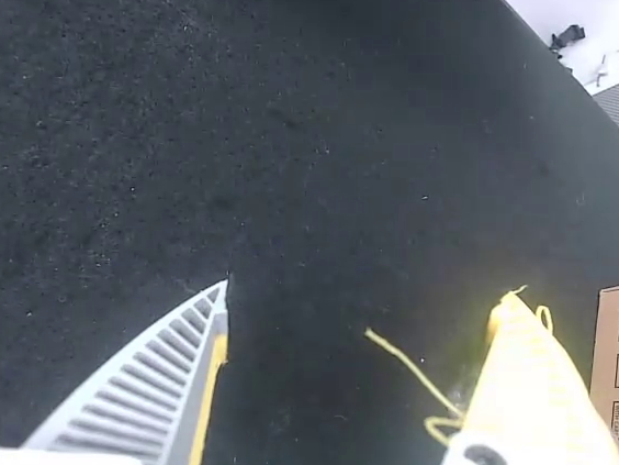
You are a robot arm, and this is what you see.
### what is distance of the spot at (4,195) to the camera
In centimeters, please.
19.1

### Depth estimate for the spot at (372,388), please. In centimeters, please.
23.2

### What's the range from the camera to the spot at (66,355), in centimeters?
18.3

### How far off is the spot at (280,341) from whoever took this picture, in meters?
0.219

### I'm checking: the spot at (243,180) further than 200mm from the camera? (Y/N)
Y

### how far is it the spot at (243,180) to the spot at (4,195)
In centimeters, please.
9.8

